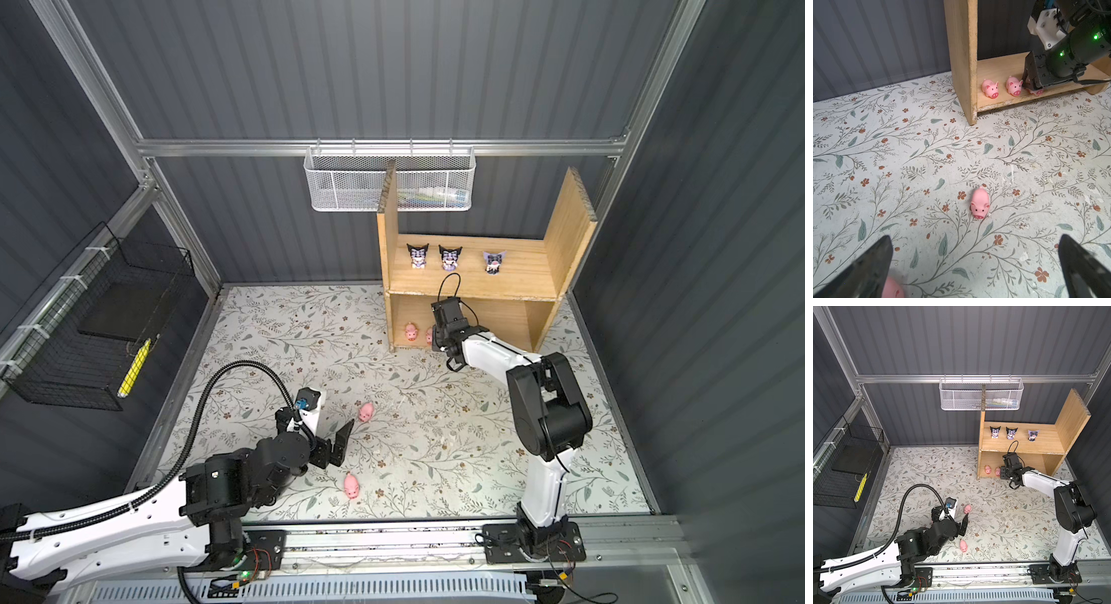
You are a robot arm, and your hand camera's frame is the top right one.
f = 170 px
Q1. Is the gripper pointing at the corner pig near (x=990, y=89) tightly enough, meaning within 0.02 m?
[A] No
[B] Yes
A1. [A]

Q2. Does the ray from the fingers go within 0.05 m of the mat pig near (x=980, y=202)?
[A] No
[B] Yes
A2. [A]

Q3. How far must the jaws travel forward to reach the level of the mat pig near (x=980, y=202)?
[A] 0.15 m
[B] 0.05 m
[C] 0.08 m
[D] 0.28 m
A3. [A]

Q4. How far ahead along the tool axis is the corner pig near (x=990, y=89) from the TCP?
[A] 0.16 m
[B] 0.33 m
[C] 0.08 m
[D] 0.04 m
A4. [B]

